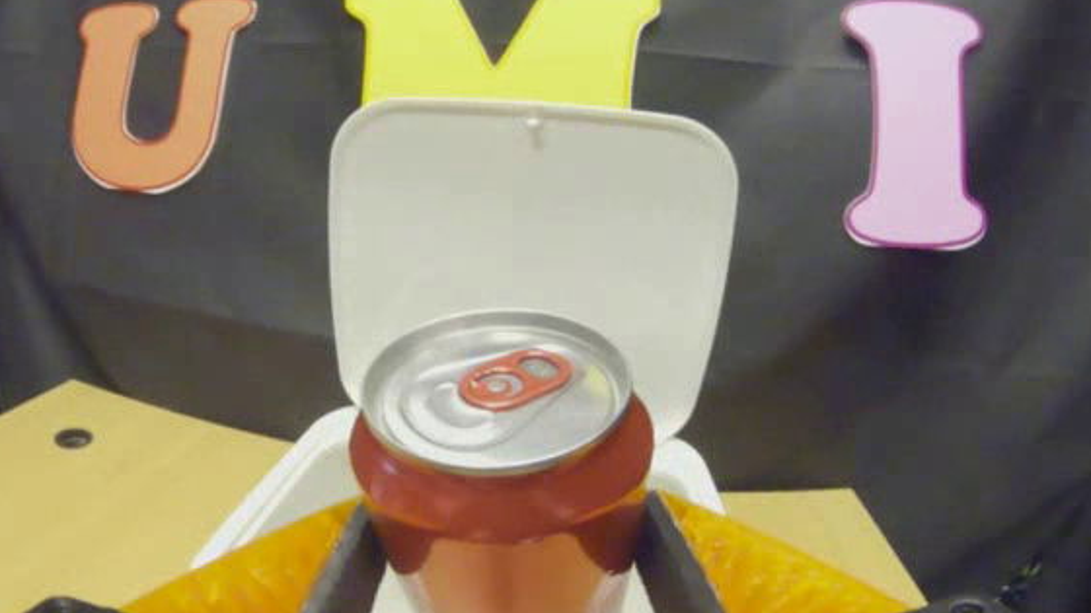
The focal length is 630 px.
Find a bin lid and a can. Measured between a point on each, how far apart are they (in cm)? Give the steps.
Bin lid: at (542, 207), depth ≈ 28.2 cm
Can: at (499, 446), depth ≈ 10.2 cm
Difference in the image plane ≈ 5.6 cm
Depth difference = 28.2 − 10.2 = 18.0 cm
Total distance = √(difference in the image plane² + depth difference²) = √(5.6² + 18.0²) = 18.9 cm
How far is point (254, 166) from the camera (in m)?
0.693
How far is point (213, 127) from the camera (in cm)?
69.6
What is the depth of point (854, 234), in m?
0.568
